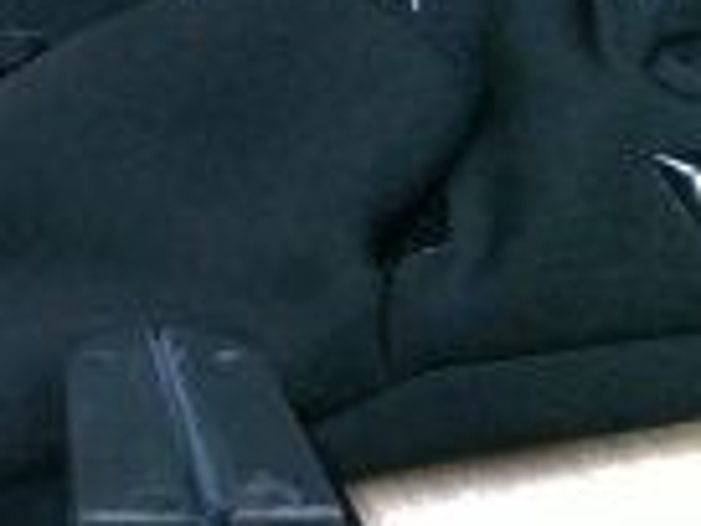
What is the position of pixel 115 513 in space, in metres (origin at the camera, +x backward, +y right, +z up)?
(-0.074, -0.016, -0.017)

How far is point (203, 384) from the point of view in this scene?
96 mm

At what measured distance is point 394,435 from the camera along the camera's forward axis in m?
0.137

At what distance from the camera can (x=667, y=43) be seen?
179 mm

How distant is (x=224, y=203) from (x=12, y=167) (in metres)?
0.026

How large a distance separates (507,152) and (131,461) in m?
0.087

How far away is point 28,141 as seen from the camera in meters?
0.129

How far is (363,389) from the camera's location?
136 mm

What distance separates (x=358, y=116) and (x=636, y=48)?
45 mm

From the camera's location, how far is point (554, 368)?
0.470 ft

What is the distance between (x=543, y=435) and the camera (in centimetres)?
14.4

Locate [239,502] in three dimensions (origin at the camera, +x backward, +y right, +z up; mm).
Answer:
(-77, -8, -16)

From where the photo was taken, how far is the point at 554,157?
0.502 ft

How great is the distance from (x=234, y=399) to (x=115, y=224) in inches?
1.82

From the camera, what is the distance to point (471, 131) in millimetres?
160

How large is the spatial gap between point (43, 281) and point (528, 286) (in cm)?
5.7

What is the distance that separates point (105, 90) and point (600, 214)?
61 mm

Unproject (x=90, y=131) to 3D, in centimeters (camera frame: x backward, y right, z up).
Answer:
(-13.4, -3.1, 1.6)
